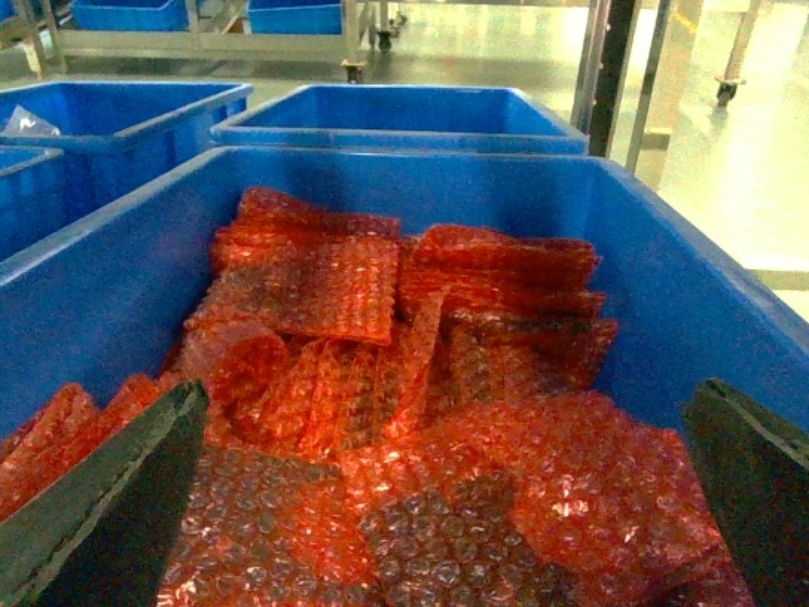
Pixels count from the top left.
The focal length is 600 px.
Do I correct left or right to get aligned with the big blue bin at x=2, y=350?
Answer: left
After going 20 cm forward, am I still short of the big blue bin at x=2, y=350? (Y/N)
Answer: N
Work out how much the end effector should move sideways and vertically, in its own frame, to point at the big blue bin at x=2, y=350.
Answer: left by 18.1 cm and down by 9.5 cm
